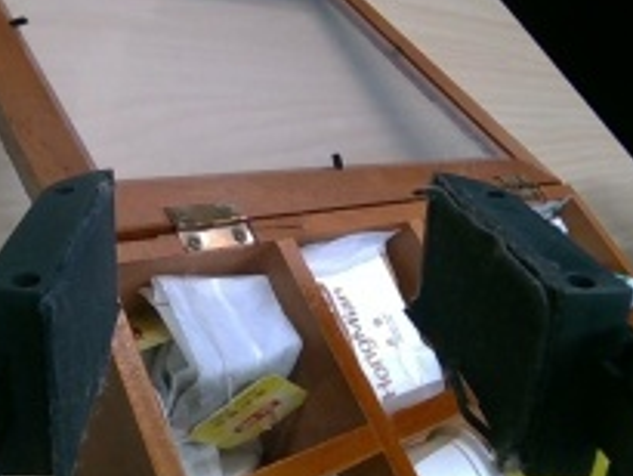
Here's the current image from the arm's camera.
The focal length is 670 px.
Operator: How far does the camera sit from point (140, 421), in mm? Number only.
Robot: 142
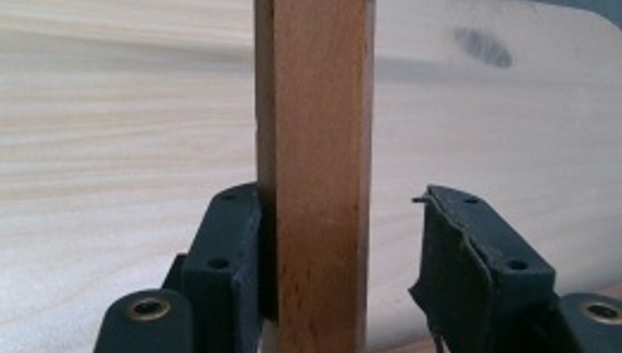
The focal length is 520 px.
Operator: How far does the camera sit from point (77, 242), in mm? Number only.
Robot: 173
